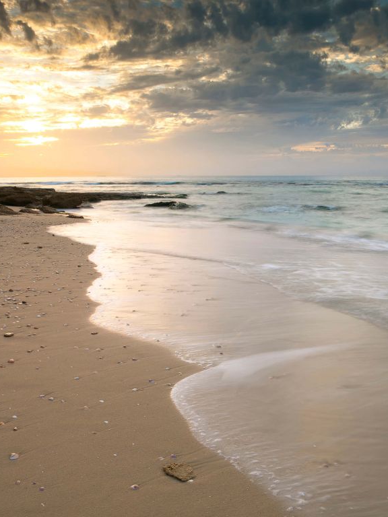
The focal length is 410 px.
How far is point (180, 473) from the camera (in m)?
2.338
